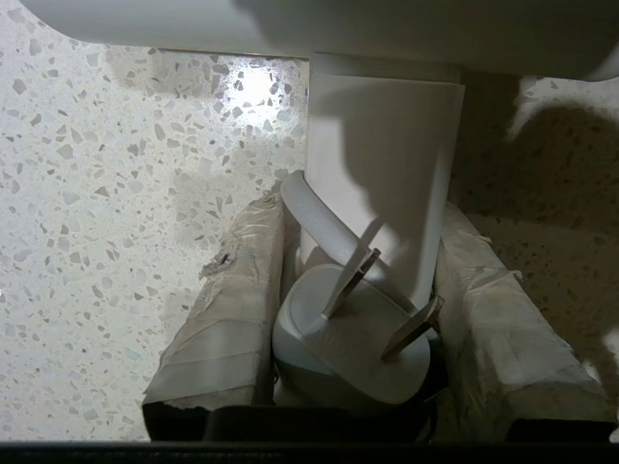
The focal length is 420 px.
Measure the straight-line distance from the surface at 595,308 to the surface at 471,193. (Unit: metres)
0.068 metres
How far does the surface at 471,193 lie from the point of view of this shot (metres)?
0.142 metres
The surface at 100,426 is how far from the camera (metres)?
0.178 metres
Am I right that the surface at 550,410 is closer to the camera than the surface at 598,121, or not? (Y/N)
Y
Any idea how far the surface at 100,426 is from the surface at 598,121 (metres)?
0.223 metres
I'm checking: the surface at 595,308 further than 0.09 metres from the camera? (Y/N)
Y
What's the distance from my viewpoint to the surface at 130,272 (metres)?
0.155 metres
